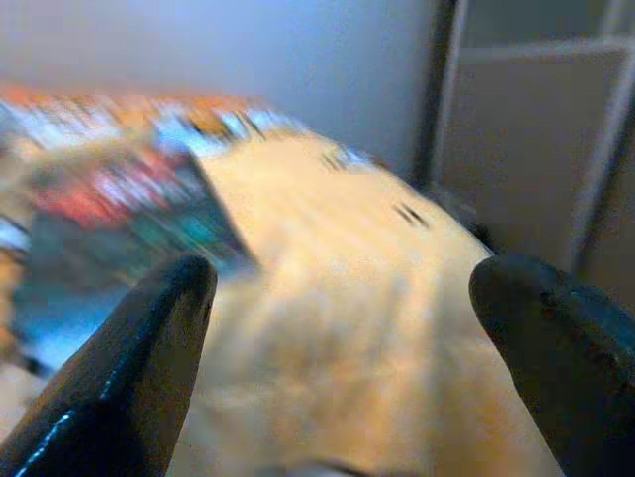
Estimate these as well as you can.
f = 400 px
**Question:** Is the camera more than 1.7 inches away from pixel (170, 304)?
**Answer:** yes

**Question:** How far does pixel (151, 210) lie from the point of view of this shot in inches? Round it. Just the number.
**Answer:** 13

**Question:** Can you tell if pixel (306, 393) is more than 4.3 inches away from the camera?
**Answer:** yes

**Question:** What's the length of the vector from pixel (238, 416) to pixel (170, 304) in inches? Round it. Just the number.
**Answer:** 8

